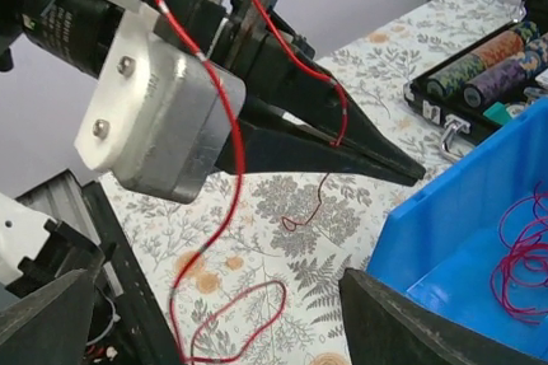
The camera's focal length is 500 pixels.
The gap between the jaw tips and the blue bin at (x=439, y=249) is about 15.8 in.
